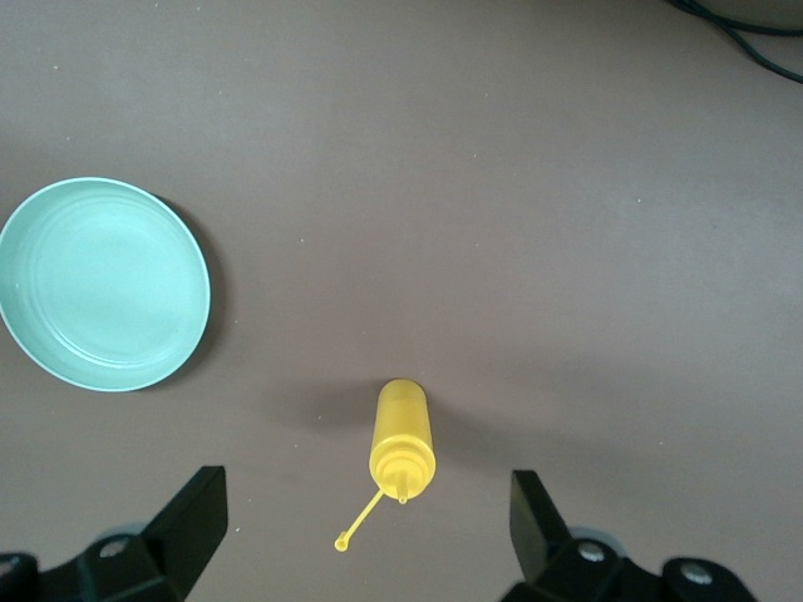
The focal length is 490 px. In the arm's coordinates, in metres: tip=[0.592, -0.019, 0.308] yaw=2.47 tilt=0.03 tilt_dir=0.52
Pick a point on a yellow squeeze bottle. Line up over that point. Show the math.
Yellow squeeze bottle: pixel (403, 457)
Going straight down, the gripper lands at: (393, 319)
Error right in the image ≈ 0.009 m
Error up in the image ≈ -0.075 m
Image right, in the arm's axes = (cos(yaw), sin(yaw)) = (cos(2.47), sin(2.47)) = (-0.783, 0.622)
Image up, in the arm's axes = (-sin(yaw), cos(yaw)) = (-0.622, -0.783)
Move = error right × image right + error up × image up = 0.009 × (-0.783, 0.622) + (-0.075) × (-0.622, -0.783) = (0.040, 0.064) m
Target = tip + move = (0.592, -0.019) + (0.040, 0.064) = (0.632, 0.045) m
Length of the move = √(0.040² + 0.064²) = 0.075 m
Lined up before moving (within 0.02 m)? 0.075 ≥ 0.02, so no
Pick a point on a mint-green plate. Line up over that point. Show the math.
Mint-green plate: pixel (104, 279)
Going straight down, the gripper lands at: (393, 319)
Error right in the image ≈ -0.277 m
Error up in the image ≈ 0.044 m
Image right, in the arm's axes = (cos(yaw), sin(yaw)) = (cos(2.47), sin(2.47)) = (-0.783, 0.622)
Image up, in the arm's axes = (-sin(yaw), cos(yaw)) = (-0.622, -0.783)
Move = error right × image right + error up × image up = -0.277 × (-0.783, 0.622) + 0.044 × (-0.622, -0.783) = (0.190, -0.207) m
Target = tip + move = (0.592, -0.019) + (0.190, -0.207) = (0.782, -0.226) m
Length of the move = √(0.190² + (-0.207)²) = 0.281 m
Lined up before moving (within 0.02 m)? 0.281 ≥ 0.02, so no
